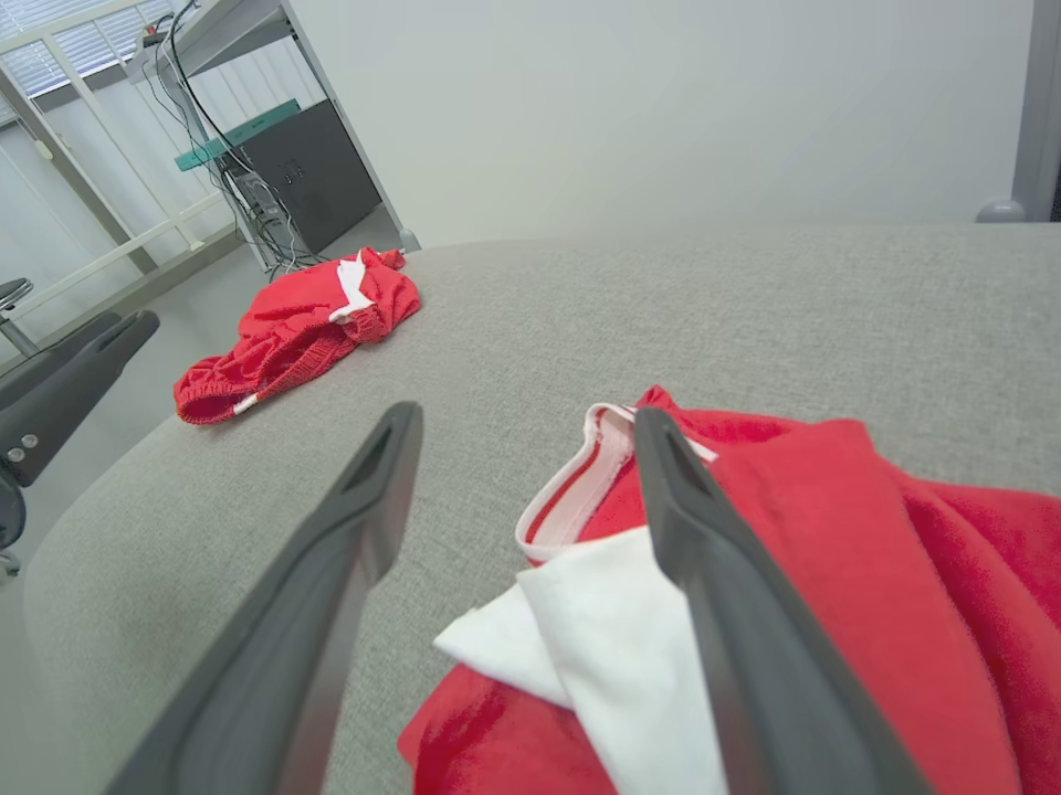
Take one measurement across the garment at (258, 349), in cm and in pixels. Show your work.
True span ≈ 21.7 cm
Opposite edges: (175, 398), (403, 266)
Span in the image = √((403 − 175)² + (398 − 266)²) = 263 px
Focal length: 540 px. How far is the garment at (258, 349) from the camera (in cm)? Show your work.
Distance from the camera = focal length × true span ÷ span in the image = 540 × 21.7 ÷ 263 = 44.6 cm
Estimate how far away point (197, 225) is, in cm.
284.6
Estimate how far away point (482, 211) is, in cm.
94.9
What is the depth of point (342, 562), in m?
0.071
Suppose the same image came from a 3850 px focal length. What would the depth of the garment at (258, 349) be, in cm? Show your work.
Distance from the camera = focal length × true span ÷ span in the image = 3850 × 21.7 ÷ 263 = 317.7 cm
